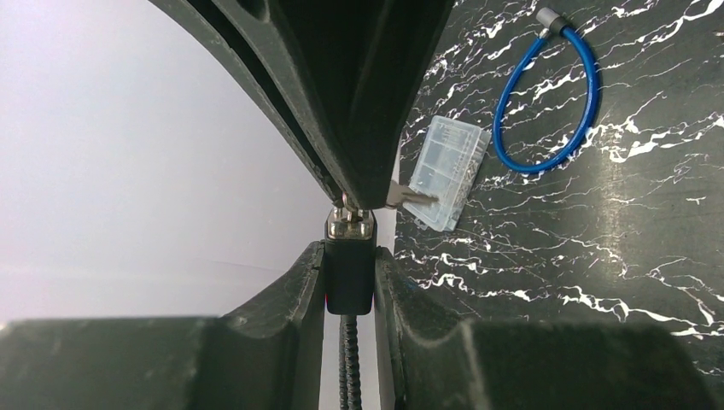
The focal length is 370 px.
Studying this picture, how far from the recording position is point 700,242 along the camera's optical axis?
37.8 cm

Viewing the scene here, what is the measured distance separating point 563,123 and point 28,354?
61.8cm

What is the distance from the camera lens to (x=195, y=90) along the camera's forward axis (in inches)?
28.31

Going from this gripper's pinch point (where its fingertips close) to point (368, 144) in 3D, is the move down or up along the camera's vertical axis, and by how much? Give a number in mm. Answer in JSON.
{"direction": "up", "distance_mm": 38}

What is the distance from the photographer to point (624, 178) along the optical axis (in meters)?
0.451

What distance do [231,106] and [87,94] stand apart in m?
0.244

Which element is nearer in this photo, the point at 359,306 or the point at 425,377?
the point at 425,377

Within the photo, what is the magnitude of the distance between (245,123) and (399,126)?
27.36 inches

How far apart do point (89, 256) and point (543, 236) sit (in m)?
0.732

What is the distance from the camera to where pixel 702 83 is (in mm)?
397

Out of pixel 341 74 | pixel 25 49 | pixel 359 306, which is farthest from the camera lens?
pixel 25 49

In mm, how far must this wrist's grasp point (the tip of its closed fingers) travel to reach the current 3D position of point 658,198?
440

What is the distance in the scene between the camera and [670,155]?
0.412 m

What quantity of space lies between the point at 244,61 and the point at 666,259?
19.23 inches

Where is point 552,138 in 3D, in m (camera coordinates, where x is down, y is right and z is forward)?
(-0.104, 0.294, 0.546)

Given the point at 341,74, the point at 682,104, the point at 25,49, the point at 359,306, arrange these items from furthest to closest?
the point at 25,49 → the point at 682,104 → the point at 359,306 → the point at 341,74

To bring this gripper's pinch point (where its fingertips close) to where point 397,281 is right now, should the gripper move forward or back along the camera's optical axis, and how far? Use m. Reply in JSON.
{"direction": "back", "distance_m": 0.046}

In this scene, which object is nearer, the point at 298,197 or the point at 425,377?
the point at 425,377

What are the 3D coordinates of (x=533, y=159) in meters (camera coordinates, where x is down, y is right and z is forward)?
(-0.077, 0.277, 0.571)

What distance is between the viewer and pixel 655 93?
43.4 centimetres

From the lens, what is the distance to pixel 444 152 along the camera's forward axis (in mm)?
696

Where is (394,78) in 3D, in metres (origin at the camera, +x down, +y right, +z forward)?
(-0.041, 0.012, 0.117)

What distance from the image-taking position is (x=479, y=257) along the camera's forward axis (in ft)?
2.096

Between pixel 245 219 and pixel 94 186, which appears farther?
pixel 245 219

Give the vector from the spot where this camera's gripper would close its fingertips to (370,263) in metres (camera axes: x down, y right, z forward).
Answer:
(0.001, 0.008, -0.022)

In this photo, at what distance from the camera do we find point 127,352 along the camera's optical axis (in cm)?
3.2

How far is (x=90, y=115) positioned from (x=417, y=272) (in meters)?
0.679
